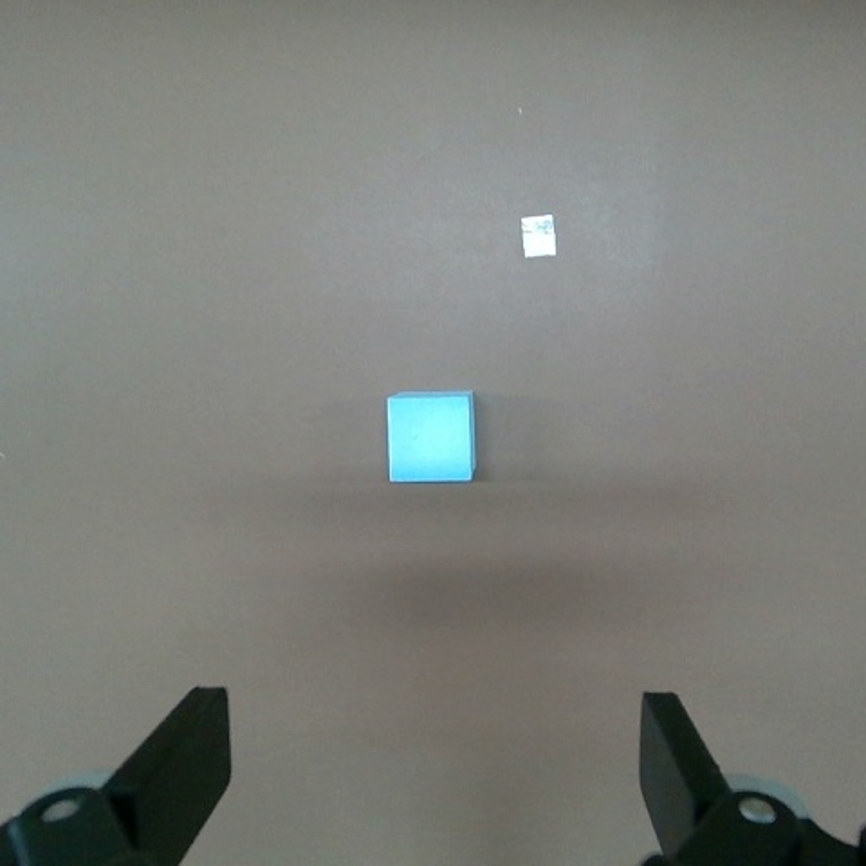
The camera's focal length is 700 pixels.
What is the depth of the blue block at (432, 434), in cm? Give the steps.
Physical size ≈ 6.3 cm
Endpoints: (432, 392), (432, 480)
Size in pixels = 480 - 392 = 88 px
Distance = focal length × physical size / size in pixels = 700 × 6.3 / 88 = 50.1 cm
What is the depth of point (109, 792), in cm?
11.3
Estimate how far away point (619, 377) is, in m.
0.541
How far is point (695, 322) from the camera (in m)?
0.533
